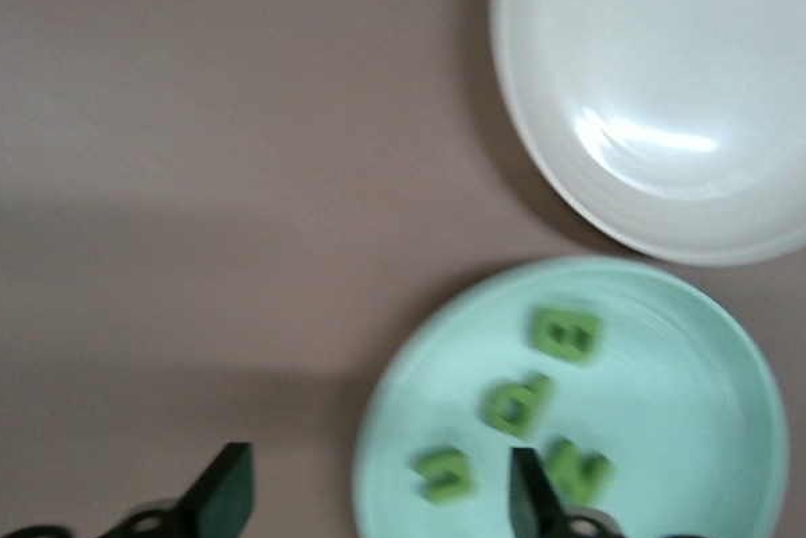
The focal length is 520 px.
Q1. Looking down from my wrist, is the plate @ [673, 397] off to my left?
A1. No.

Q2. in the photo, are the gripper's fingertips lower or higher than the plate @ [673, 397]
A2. Lower.

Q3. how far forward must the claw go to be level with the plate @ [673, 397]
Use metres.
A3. Roughly 0.091 metres.

